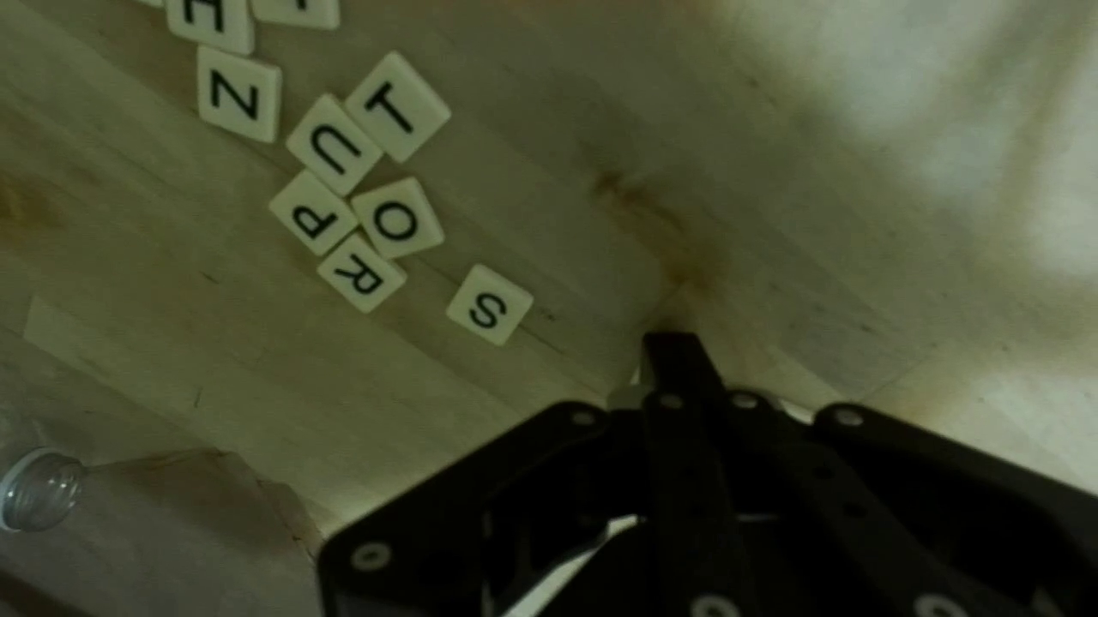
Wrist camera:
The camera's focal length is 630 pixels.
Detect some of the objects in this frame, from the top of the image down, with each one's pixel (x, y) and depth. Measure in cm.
white letter tile: [241, 95]; 14.9 cm
white letter tile: [393, 104]; 14.5 cm
white letter tile: [326, 140]; 15.2 cm
white letter tile: [309, 209]; 16.4 cm
white letter tile: [398, 218]; 16.1 cm
white letter tile: [359, 274]; 17.3 cm
white letter tile: [486, 304]; 17.2 cm
clear glass jar: [39, 484]; 21.5 cm

